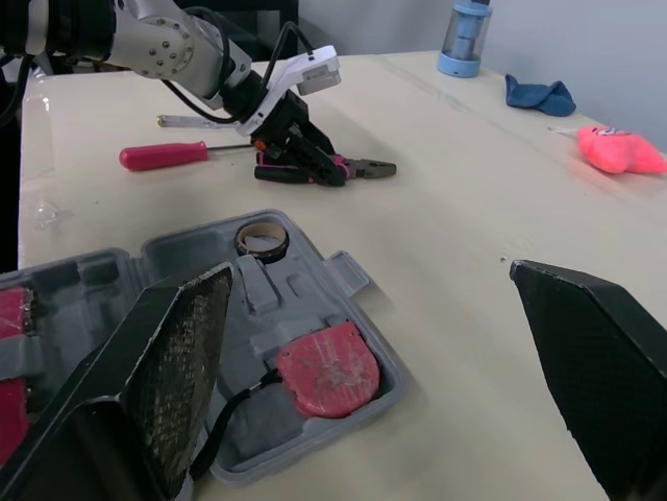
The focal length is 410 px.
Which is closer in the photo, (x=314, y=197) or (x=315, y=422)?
(x=315, y=422)

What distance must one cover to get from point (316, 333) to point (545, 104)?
0.584 metres

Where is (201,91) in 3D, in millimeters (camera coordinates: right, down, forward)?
(-124, -150, 379)

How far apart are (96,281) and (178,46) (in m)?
0.197

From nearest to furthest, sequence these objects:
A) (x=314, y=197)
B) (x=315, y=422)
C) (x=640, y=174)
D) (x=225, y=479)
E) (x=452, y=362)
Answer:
(x=225, y=479)
(x=315, y=422)
(x=452, y=362)
(x=314, y=197)
(x=640, y=174)

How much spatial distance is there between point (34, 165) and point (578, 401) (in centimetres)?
50.0

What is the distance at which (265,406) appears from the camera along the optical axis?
0.233m

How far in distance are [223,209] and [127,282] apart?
0.119 metres

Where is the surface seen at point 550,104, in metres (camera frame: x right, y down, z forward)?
(0.340, -0.231, 0.635)

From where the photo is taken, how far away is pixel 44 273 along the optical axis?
0.277m

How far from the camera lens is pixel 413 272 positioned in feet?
1.133

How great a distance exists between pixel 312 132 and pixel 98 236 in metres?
0.224

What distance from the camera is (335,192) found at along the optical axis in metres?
0.424

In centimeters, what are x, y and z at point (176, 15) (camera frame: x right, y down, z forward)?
(-12.5, -18.8, 32.2)

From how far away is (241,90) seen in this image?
15.09 inches

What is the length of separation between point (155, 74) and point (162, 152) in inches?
3.63

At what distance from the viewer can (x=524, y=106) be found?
680mm

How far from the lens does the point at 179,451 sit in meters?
0.068

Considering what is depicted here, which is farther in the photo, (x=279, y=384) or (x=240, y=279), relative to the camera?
(x=240, y=279)

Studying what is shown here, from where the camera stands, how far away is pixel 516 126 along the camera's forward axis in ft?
2.029

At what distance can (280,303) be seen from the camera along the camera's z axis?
0.958 feet

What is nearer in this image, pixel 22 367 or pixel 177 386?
pixel 177 386

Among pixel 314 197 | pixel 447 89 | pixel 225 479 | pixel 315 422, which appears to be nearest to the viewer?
pixel 225 479
